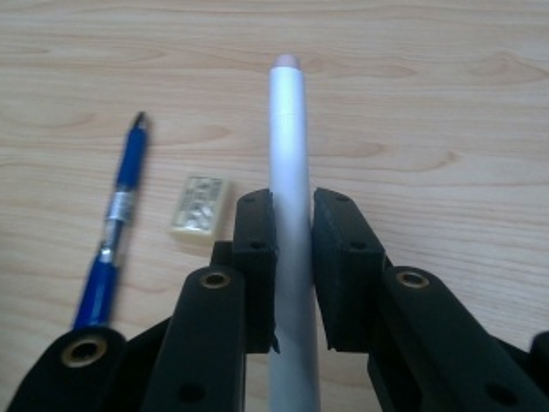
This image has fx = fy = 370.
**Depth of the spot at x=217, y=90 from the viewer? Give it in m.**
Close to 0.229 meters.

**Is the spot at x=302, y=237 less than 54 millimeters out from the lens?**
no

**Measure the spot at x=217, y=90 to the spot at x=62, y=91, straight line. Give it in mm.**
Looks like 111 millimeters.

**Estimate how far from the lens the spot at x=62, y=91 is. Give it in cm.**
Around 24.6 centimeters.

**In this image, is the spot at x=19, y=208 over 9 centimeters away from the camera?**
yes

